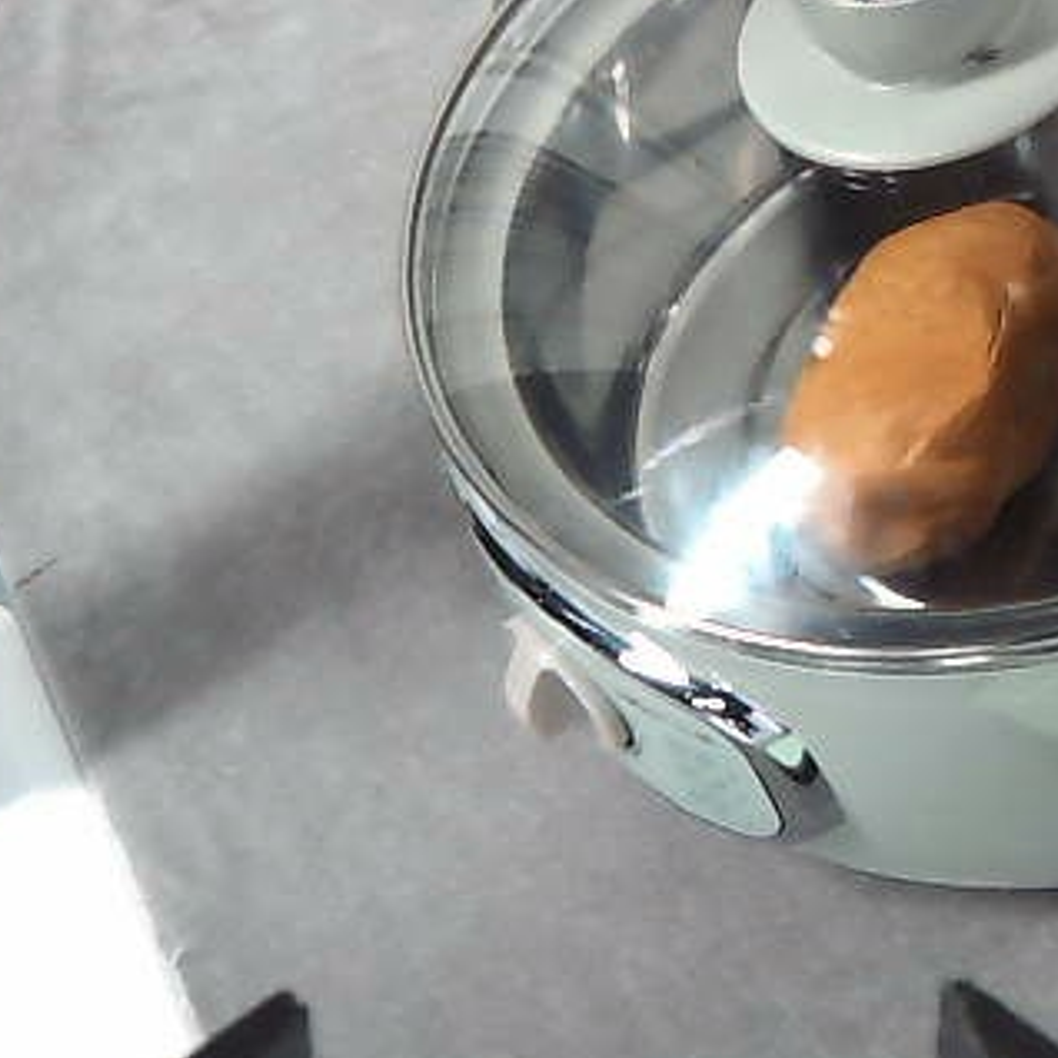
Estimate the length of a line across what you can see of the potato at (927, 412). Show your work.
Physical span ≈ 8.9 cm
Opposite edges: (852, 564), (1031, 207)
Span in pixels = √((1031 − 852)² + (564 − 207)²) = 399 px
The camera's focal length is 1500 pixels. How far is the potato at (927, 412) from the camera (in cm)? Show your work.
Depth = focal length × physical span ÷ span in pixels = 1500 × 8.9 ÷ 399 = 33.5 cm
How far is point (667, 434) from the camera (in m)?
0.408
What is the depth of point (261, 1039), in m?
0.115
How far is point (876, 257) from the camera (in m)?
0.343
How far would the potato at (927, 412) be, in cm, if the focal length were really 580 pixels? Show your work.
Depth = focal length × physical span ÷ span in pixels = 580 × 8.9 ÷ 399 = 12.9 cm
